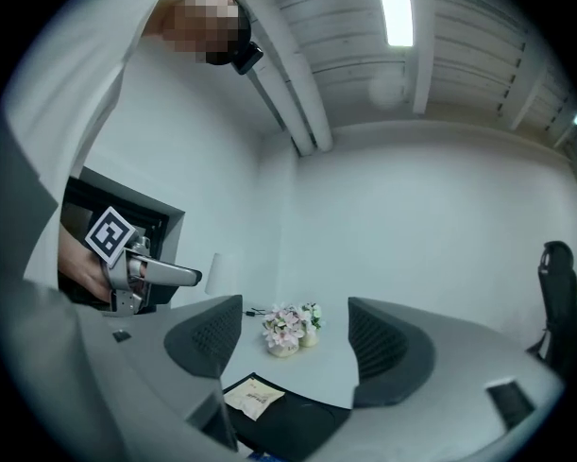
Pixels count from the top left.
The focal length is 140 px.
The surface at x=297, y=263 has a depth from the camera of 1194 mm.
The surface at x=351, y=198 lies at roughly 1124 mm from the camera.
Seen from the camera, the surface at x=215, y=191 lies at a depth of 974 mm.
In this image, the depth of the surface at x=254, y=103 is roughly 1092 mm.
